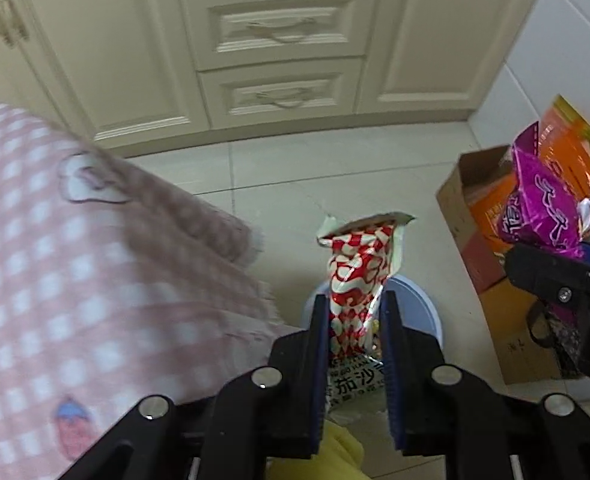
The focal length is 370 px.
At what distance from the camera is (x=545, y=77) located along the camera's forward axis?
679 millimetres

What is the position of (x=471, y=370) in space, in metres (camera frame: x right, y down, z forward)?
(0.427, 0.335, 0.810)

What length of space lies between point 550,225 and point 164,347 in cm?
17.8

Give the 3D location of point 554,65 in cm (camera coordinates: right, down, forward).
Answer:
(59.4, -40.6, 63.6)

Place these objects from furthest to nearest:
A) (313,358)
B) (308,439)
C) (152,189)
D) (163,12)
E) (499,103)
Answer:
(499,103) → (163,12) → (152,189) → (313,358) → (308,439)

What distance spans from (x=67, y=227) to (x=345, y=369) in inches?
6.54

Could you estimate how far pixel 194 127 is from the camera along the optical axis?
3.184 feet

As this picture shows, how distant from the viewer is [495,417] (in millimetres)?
58

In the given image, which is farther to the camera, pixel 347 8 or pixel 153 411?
pixel 347 8

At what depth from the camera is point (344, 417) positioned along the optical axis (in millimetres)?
116

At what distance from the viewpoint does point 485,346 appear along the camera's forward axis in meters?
0.832

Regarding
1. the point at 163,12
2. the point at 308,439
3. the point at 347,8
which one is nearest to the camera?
the point at 308,439

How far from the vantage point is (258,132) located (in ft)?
3.408

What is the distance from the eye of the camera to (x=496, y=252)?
825mm

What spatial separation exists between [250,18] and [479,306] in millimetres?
885

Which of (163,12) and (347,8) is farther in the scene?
(347,8)

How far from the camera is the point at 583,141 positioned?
590mm

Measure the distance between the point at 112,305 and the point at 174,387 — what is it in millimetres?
49

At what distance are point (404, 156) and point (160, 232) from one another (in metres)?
0.945

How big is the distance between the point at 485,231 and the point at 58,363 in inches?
34.93

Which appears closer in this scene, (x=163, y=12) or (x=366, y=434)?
(x=163, y=12)

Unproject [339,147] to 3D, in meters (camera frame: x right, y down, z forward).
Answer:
(0.127, -0.272, 1.060)

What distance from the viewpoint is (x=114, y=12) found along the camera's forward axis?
0.585 meters
